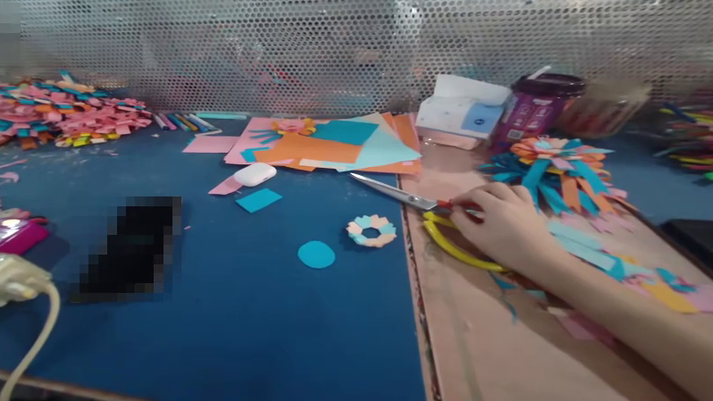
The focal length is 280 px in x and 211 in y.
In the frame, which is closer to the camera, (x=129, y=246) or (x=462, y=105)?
(x=129, y=246)

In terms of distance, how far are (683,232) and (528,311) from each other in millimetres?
232

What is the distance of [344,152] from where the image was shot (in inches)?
18.36

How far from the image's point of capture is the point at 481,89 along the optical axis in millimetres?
456

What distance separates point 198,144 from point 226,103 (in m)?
0.279

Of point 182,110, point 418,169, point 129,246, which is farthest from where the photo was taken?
point 182,110

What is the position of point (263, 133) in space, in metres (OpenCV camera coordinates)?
(-0.177, -0.169, 0.502)

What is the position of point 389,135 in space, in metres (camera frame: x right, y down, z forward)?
(0.059, -0.160, 0.517)

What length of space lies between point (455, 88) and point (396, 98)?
14.1cm

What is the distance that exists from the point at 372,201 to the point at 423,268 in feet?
0.400

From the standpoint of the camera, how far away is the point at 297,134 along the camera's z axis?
0.509 meters

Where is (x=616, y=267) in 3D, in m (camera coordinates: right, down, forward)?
(0.246, 0.082, 0.336)

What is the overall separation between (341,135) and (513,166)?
0.907ft

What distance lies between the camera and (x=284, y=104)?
628 millimetres

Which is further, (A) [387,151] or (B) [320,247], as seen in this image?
(A) [387,151]

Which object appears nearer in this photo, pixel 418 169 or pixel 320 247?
pixel 320 247

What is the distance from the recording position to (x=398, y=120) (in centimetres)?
54.9

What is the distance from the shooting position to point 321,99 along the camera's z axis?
610mm

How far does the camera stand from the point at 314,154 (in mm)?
455

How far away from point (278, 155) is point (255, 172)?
0.233 ft

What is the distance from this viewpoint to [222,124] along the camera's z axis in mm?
550

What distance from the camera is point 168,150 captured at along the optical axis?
45.3 centimetres

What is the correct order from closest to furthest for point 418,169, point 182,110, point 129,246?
1. point 129,246
2. point 418,169
3. point 182,110
